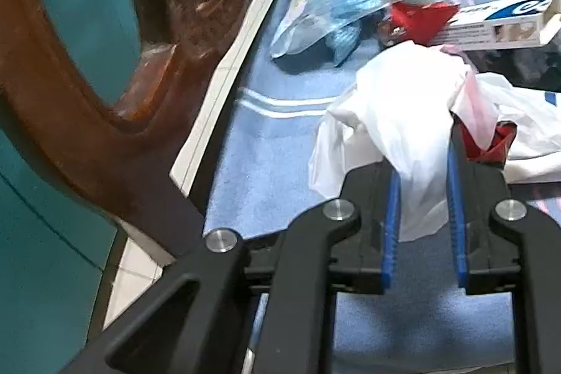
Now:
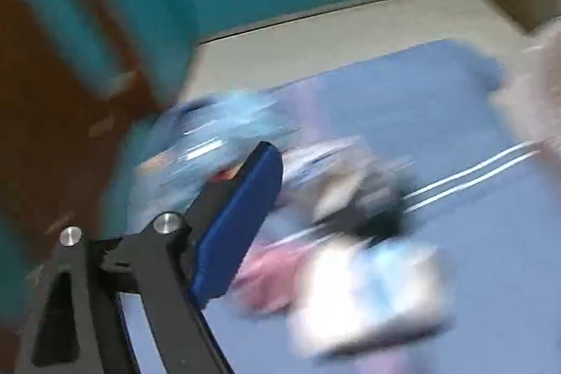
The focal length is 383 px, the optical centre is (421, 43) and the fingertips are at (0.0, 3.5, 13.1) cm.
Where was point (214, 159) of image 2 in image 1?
out of view
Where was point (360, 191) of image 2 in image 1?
[556, 39]
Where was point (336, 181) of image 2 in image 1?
[548, 16]
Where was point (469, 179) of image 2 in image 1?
out of view
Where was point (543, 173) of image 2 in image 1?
out of view
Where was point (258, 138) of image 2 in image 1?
out of view
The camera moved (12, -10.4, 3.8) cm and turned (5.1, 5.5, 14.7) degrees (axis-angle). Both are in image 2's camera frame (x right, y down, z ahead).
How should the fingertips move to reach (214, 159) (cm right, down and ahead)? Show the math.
Same point in image 1: out of view, so can't triangulate
Estimated depth ≈ 27.2 cm
Right of the camera ≈ -17.1 cm
Down from the camera ≈ 9.6 cm
Offset = (right, down, depth) − fingertips = (-17.1, 9.6, 27.2) − (0.0, 3.5, 13.1) = (-17.1, 6.1, 14.1) cm
Would the fingertips close on that exact spot? no
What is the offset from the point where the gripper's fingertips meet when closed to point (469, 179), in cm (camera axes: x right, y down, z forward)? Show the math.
Same point in image 1: out of view, so can't triangulate
Estimated depth ≈ 31.2 cm
Right of the camera ≈ 4.2 cm
Down from the camera ≈ 11.7 cm
Offset = (right, down, depth) − fingertips = (4.2, 11.7, 31.2) − (0.0, 3.5, 13.1) = (4.2, 8.2, 18.1) cm
Would the fingertips close on that exact spot? no
